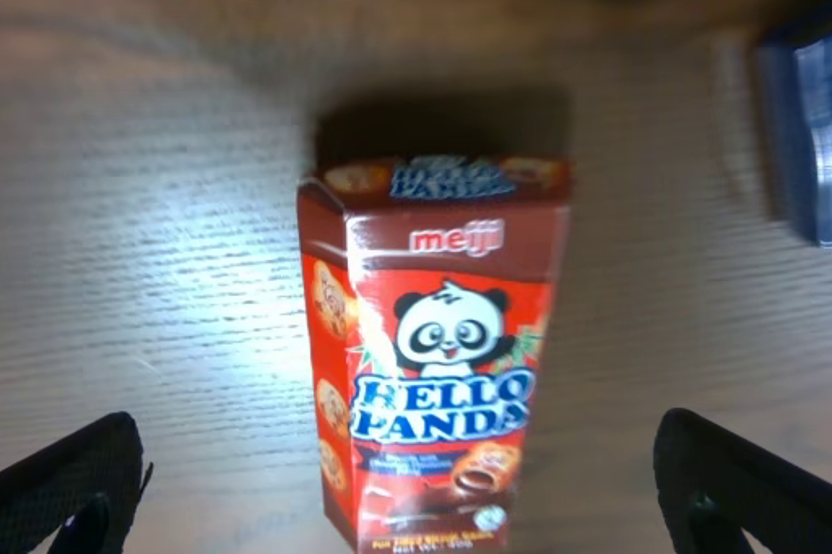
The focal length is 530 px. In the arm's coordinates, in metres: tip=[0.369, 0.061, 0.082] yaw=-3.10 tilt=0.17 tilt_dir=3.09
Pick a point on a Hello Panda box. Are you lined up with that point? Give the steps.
Hello Panda box: at (433, 229)
Going straight down, the gripper lands at: (358, 308)
Error right in the picture ≈ 0.019 m
Error up in the picture ≈ 0.022 m
Picture right, in the arm's axes = (cos(yaw), sin(yaw)) = (cos(-3.10), sin(-3.10)) = (-0.999, -0.042)
Picture up, in the arm's axes = (-sin(yaw), cos(yaw)) = (0.042, -0.999)
Move = error right * picture right + error up * picture up = 0.019 * (-0.999, -0.042) + 0.022 * (0.042, -0.999) = (-0.018, -0.023) m
Goal = tip + move = (0.369, 0.061) + (-0.018, -0.023) = (0.351, 0.038) m
Length of the move = sqrt((-0.018)^2 + (-0.023)^2) = 0.029 m
Lined up (within 0.02 m)? 0.029 >= 0.02, so no
